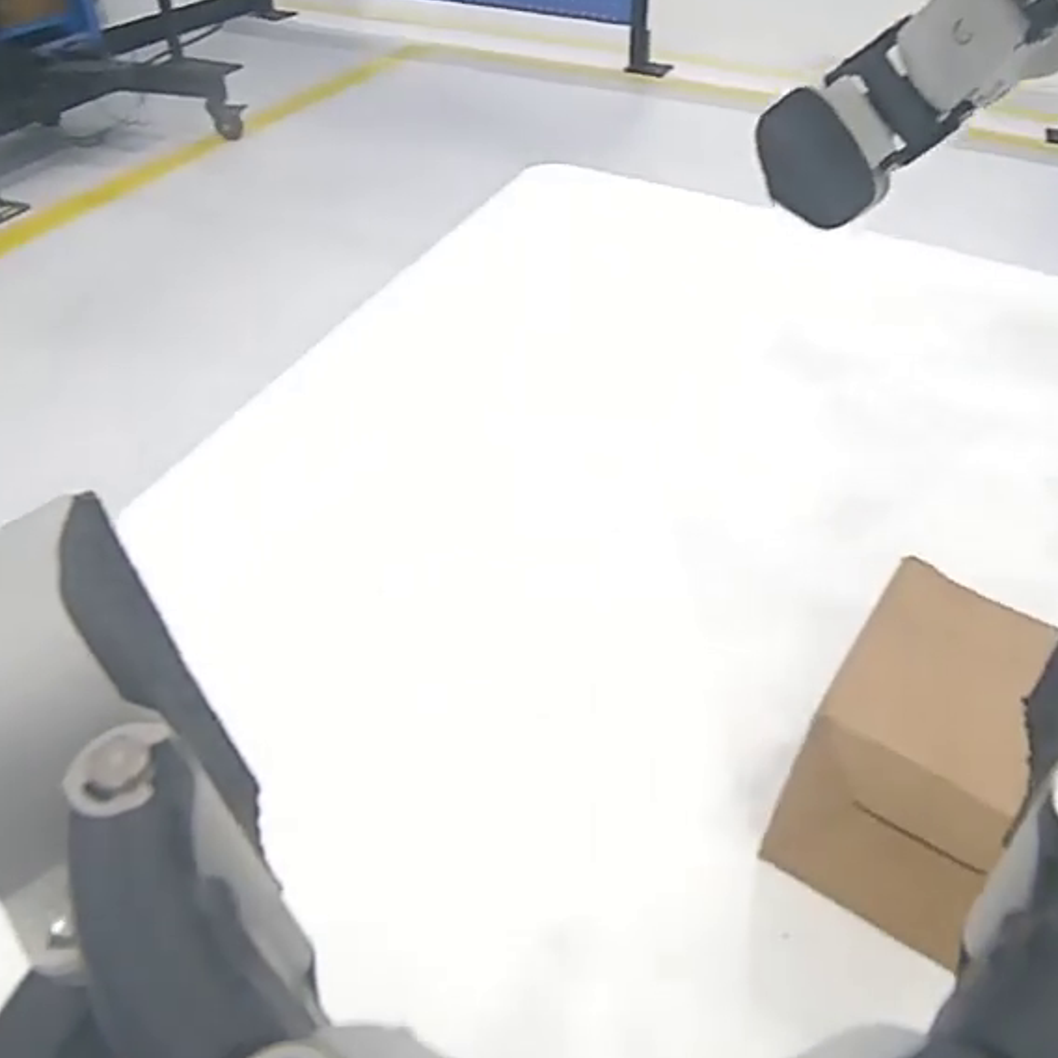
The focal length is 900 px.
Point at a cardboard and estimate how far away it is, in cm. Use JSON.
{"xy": [896, 809], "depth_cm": 24.4}
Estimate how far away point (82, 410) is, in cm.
145.5
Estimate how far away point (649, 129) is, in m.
2.679
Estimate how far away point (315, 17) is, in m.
3.422
